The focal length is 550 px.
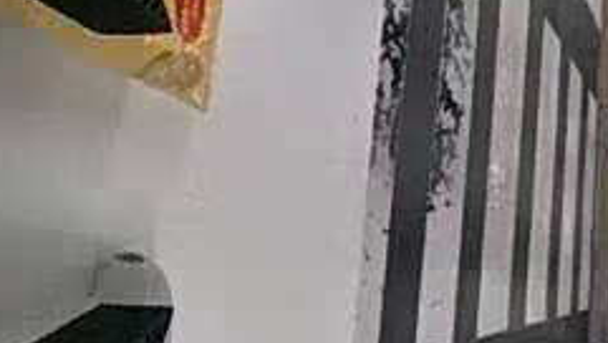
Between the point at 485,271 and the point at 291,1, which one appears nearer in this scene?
the point at 291,1

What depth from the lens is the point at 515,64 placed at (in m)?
3.319

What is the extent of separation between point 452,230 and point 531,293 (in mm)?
1511

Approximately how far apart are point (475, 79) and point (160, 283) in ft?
8.896

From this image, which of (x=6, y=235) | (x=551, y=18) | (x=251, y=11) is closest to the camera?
(x=6, y=235)

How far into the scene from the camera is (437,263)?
96.84 inches

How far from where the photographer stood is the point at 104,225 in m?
0.334

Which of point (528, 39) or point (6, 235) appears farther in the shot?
point (528, 39)

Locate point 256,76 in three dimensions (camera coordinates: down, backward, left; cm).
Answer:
(-7.3, -43.1, 3.6)

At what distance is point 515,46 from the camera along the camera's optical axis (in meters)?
3.312

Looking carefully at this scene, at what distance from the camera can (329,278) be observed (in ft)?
1.670

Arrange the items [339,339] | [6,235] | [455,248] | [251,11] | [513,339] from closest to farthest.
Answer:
[6,235], [251,11], [339,339], [455,248], [513,339]

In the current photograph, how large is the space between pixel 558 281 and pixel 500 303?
5.020 ft

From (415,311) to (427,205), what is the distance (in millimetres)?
457

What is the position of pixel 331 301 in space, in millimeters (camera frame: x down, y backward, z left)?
(122, -515, -27)

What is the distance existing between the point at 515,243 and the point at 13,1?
11.496ft

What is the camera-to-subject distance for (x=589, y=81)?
17.230 ft

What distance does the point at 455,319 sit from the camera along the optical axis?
8.636ft

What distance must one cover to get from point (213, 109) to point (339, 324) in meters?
0.249

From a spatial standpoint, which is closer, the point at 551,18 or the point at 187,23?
the point at 187,23

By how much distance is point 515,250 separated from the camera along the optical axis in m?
3.390

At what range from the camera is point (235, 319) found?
1.370ft

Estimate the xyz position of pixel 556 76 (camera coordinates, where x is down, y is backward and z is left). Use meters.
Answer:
(-0.755, -4.161, -2.009)
